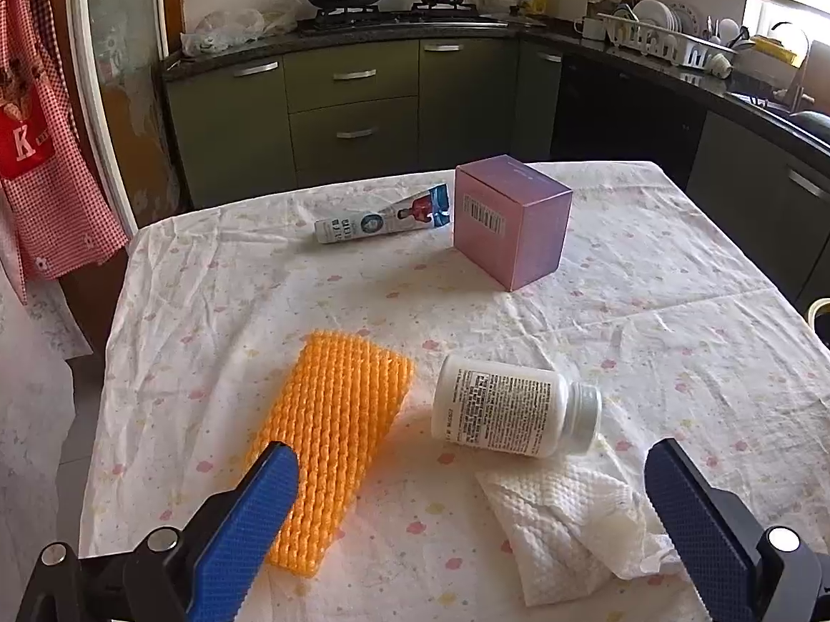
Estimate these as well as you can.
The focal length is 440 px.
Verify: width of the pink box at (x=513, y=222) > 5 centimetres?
Yes.
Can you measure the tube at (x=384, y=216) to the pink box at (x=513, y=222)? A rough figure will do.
About 13 centimetres.
